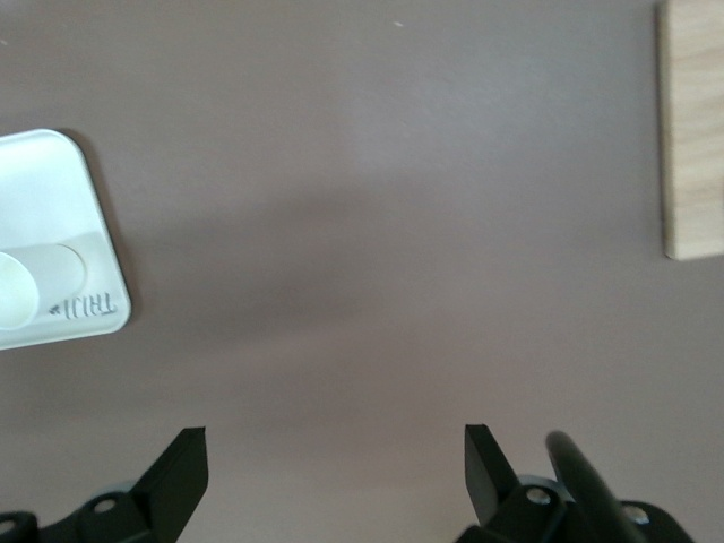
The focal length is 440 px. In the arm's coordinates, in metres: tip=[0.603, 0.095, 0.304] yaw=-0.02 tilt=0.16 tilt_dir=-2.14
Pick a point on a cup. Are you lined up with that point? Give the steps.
Cup: at (41, 276)
Where the gripper would land: (374, 258)
Error right in the picture ≈ -0.314 m
Error up in the picture ≈ -0.002 m
Picture right, in the arm's axes = (cos(yaw), sin(yaw)) = (cos(-0.02), sin(-0.02)) = (1.000, -0.020)
Picture up, in the arm's axes = (-sin(yaw), cos(yaw)) = (0.020, 1.000)
Move = error right · picture right + error up · picture up = -0.314 · (1.000, -0.020) + (-0.002) · (0.020, 1.000) = (-0.314, 0.004) m
Target = tip + move = (0.603, 0.095) + (-0.314, 0.004) = (0.289, 0.099) m
Distance to move = √((-0.314)² + 0.004²) = 0.314 m
Lined up (within 0.02 m)? 0.314 ≥ 0.02, so no
